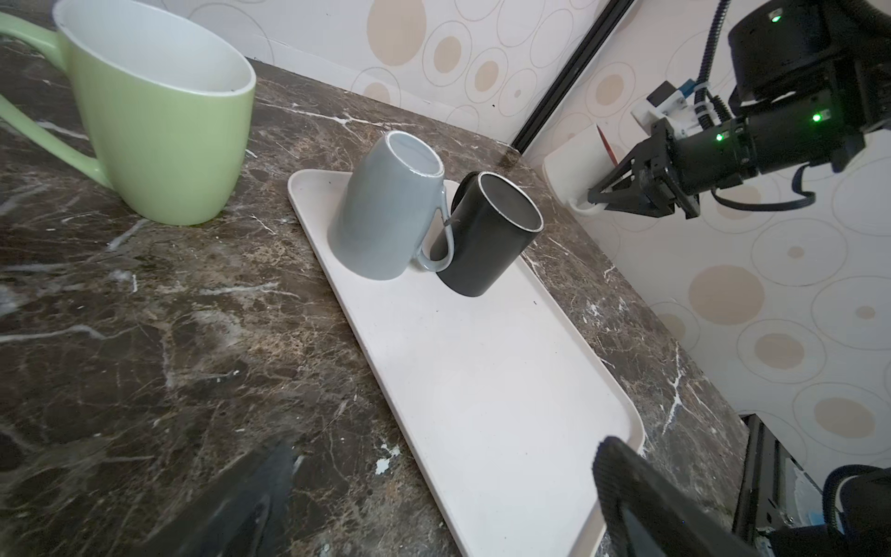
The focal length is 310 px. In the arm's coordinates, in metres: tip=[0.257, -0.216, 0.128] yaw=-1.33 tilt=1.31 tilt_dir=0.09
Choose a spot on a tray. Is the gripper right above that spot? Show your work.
Tray: at (506, 399)
Spot straight below the gripper: (329, 534)
Error right in the picture ≈ 0.133 m
Error up in the picture ≈ 0.099 m
Picture right, in the arm's axes = (cos(yaw), sin(yaw)) = (cos(-1.33), sin(-1.33)) = (0.238, -0.971)
Picture up, in the arm's axes = (-sin(yaw), cos(yaw)) = (0.971, 0.238)
Move = error right × picture right + error up × picture up = 0.133 × (0.238, -0.971) + 0.099 × (0.971, 0.238) = (0.128, -0.106) m
New position = tip + move = (0.257, -0.216) + (0.128, -0.106) = (0.385, -0.322) m
Length of the move = √(0.128² + (-0.106)²) = 0.166 m
Lined up (within 0.02 m)? 0.166 ≥ 0.02, so no
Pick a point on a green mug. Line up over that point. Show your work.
Green mug: at (159, 144)
Spot straight below the gripper: (329, 534)
Error right in the picture ≈ -0.150 m
Error up in the picture ≈ 0.143 m
Picture right, in the arm's axes = (cos(yaw), sin(yaw)) = (cos(-1.33), sin(-1.33)) = (0.238, -0.971)
Picture up, in the arm's axes = (-sin(yaw), cos(yaw)) = (0.971, 0.238)
Move = error right × picture right + error up × picture up = -0.150 × (0.238, -0.971) + 0.143 × (0.971, 0.238) = (0.103, 0.180) m
New position = tip + move = (0.257, -0.216) + (0.103, 0.180) = (0.360, -0.036) m
Length of the move = √(0.103² + 0.180²) = 0.207 m
Already lined up (within 0.02 m)? 0.207 ≥ 0.02, so no
